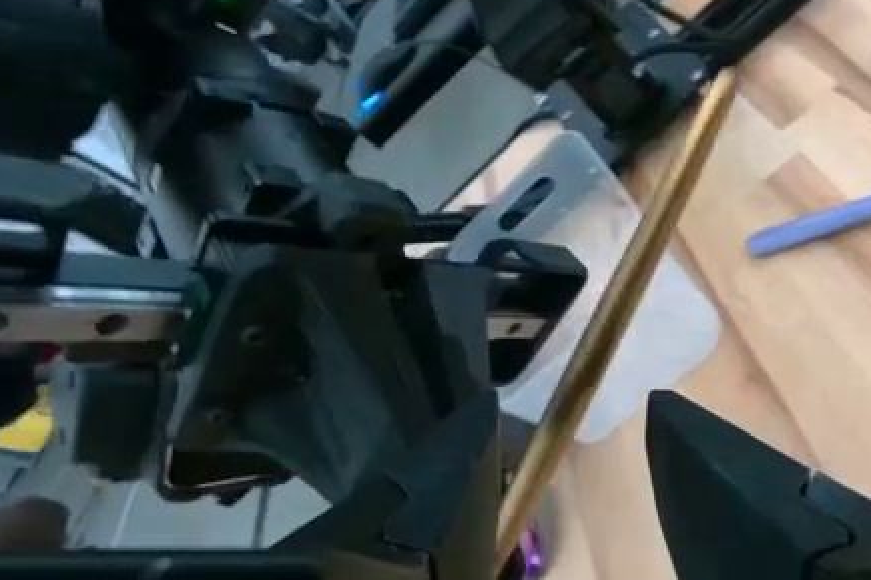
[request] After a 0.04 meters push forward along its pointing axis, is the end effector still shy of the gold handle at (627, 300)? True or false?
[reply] False.
